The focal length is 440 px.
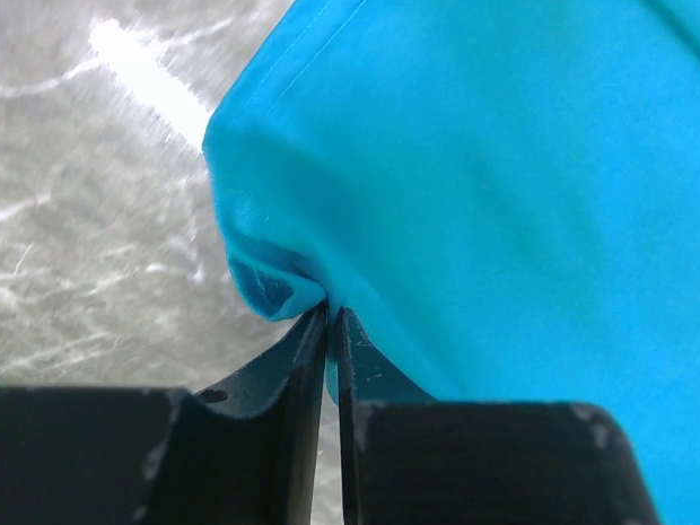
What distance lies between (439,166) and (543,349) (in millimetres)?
115

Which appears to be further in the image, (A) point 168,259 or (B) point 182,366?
(B) point 182,366

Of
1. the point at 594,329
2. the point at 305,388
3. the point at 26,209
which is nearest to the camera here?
the point at 305,388

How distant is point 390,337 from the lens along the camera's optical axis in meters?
0.214

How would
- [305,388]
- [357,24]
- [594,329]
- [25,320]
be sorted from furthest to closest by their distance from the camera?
[594,329] → [25,320] → [357,24] → [305,388]

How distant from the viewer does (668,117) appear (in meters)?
0.181

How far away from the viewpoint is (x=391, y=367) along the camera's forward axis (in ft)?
0.301

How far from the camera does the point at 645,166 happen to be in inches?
7.45

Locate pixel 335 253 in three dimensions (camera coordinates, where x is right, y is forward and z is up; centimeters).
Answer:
(-0.6, 19.2, 0.4)

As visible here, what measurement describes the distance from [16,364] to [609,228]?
0.930ft

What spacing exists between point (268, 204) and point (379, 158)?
4.9cm

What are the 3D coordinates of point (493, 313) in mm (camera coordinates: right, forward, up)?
(70, 215, -25)

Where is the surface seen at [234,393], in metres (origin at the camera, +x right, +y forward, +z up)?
(-0.020, 0.076, -0.023)

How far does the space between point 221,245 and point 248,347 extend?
2.13 inches

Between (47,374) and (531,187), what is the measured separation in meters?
0.240

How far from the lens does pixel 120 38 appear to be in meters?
0.154

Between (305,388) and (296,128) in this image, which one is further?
(296,128)

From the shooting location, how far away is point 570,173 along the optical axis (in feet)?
0.614

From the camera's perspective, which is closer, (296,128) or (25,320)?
(296,128)

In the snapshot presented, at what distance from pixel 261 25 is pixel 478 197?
108 millimetres

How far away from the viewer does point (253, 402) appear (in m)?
0.072

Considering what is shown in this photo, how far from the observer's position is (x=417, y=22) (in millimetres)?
157

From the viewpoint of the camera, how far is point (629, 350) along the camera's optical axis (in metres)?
0.232
